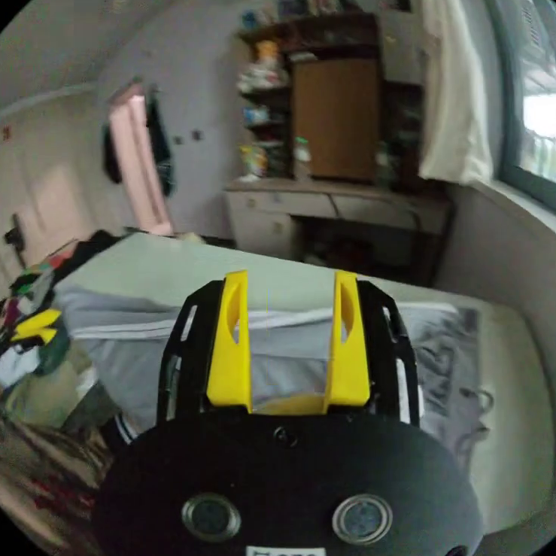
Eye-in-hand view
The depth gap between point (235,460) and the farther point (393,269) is 1.576 metres.
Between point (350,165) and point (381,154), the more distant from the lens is point (350,165).
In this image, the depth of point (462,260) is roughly 0.695 metres.
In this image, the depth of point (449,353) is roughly 0.256 metres.
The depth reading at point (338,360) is 0.069 metres.
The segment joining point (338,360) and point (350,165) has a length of 1.201 metres.
